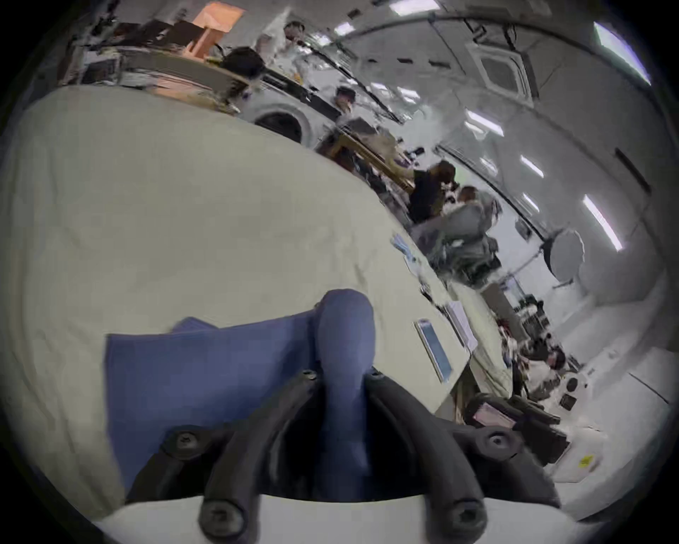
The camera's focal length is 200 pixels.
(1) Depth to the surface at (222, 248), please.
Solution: 8.8 in
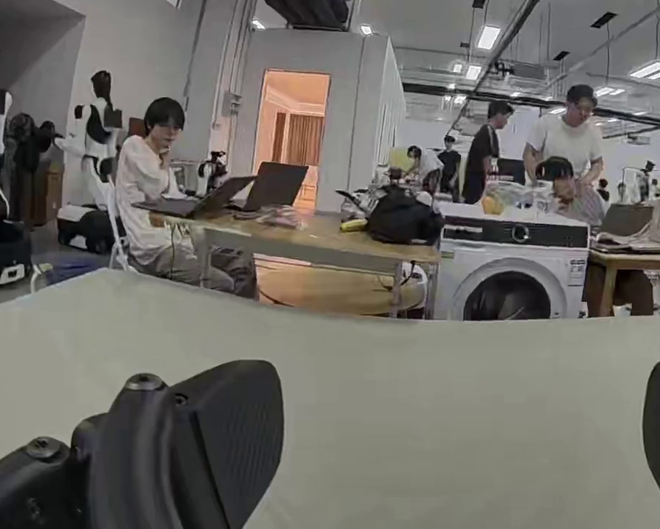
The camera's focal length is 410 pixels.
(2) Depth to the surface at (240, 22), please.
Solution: 225.7 in
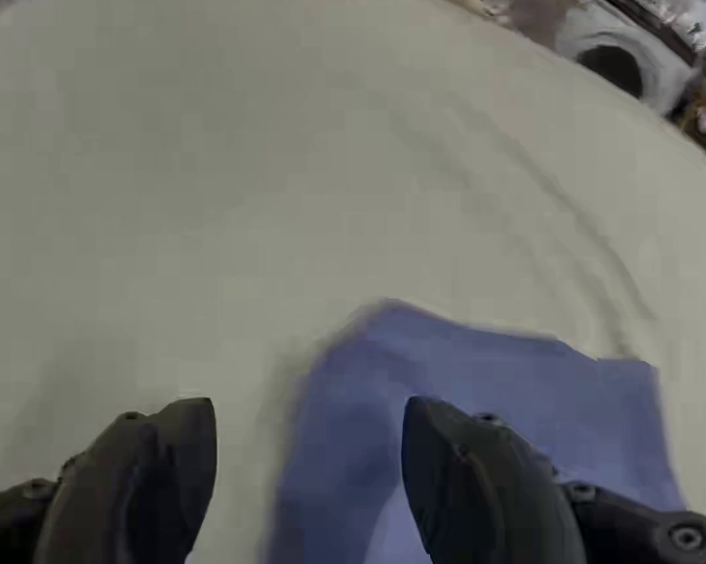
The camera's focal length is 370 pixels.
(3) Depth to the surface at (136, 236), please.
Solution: 6.9 in
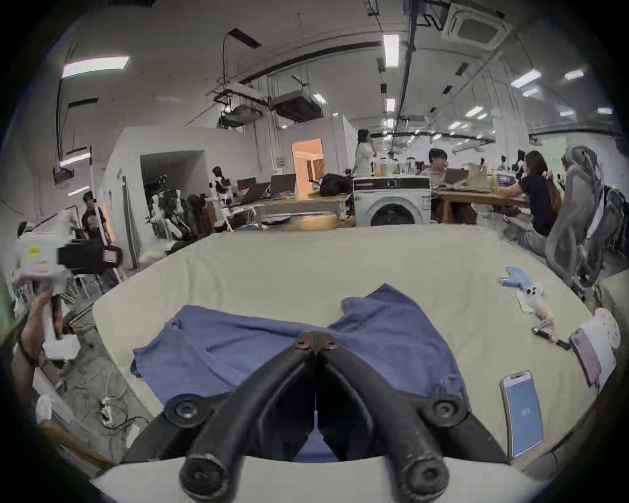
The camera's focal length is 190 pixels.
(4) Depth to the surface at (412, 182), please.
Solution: 45.4 in
